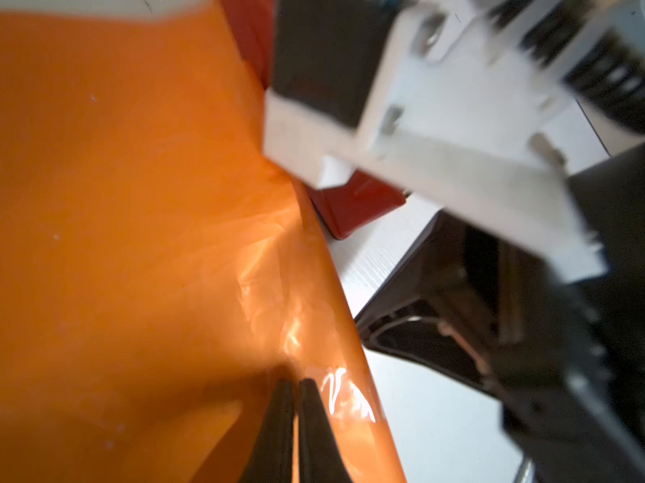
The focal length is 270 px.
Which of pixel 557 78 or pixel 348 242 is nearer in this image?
pixel 557 78

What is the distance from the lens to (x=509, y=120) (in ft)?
0.213

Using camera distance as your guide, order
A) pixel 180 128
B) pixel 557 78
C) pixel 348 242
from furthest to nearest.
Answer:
1. pixel 348 242
2. pixel 180 128
3. pixel 557 78

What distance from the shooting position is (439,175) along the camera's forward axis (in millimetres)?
65

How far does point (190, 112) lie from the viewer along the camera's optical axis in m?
0.082

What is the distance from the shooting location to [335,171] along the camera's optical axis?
0.248 ft

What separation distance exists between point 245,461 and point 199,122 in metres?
0.112

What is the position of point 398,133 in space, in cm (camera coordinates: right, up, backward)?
(1.8, 2.5, -6.9)

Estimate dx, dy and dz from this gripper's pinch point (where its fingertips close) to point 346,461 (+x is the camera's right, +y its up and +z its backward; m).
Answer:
(0.019, -0.031, -0.016)

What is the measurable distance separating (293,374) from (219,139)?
3.40 inches

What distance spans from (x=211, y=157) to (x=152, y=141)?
0.017 meters

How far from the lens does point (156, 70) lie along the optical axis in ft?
0.266

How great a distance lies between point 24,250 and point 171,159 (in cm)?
4.4

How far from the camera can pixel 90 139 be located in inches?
2.80

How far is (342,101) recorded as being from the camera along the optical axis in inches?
2.53

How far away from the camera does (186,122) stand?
0.264 feet

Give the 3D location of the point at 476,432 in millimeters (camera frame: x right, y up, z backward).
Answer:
(122, -144, -231)

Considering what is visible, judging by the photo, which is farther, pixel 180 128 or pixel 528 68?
pixel 180 128

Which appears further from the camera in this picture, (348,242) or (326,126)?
(348,242)

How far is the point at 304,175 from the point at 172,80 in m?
0.052

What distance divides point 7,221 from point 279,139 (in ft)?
0.235

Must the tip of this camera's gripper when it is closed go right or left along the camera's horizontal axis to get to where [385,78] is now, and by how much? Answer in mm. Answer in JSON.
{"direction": "right", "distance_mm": 23}

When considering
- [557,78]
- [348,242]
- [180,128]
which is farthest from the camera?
[348,242]

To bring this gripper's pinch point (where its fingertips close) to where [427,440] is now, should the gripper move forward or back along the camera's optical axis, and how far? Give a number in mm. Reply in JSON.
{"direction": "forward", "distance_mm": 118}

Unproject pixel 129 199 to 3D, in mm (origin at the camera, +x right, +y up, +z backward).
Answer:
(-54, 11, -70)

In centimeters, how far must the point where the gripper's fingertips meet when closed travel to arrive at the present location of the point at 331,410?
2.5

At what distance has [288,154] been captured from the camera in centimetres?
7.8
